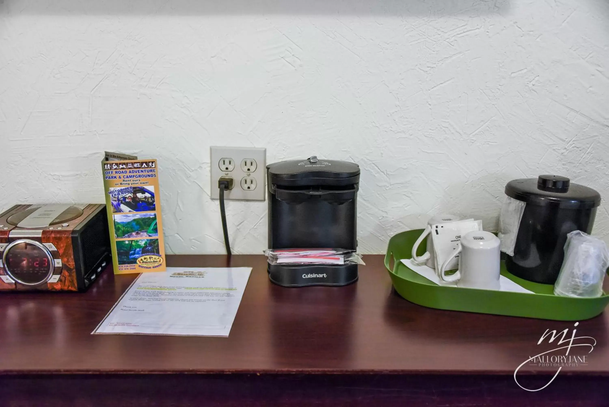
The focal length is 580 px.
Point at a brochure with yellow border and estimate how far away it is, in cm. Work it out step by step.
Location: (133, 214)
Opposite edges: (125, 154), (142, 272)
Size in the image = √((142 − 125)² + (272 − 154)²) = 119 px
Real size ≈ 23.7 cm
Depth = focal length × real size ÷ size in the image = 580 × 23.7 ÷ 119 = 115.5 cm
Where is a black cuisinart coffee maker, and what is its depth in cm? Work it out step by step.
Location: (313, 217)
Opposite edges: (313, 156), (313, 284)
Size in the image = 284 − 156 = 128 px
Real size ≈ 24.8 cm
Depth = focal length × real size ÷ size in the image = 580 × 24.8 ÷ 128 = 112.4 cm
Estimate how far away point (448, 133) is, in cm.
123.6
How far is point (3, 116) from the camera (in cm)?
122.2
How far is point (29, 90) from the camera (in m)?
1.211
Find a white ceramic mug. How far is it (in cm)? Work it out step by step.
Location: (475, 261)
Opposite edges: (461, 286), (492, 233)
Size in the image = √((492 − 461)² + (286 − 233)²) = 61 px
Real size ≈ 10.9 cm
Depth = focal length × real size ÷ size in the image = 580 × 10.9 ÷ 61 = 103.6 cm
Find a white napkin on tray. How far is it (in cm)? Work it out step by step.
Location: (435, 278)
Opposite edges: (401, 261), (533, 292)
Size in the image = √((533 − 401)² + (292 − 261)²) = 136 px
Real size ≈ 26.4 cm
Depth = focal length × real size ÷ size in the image = 580 × 26.4 ÷ 136 = 112.6 cm
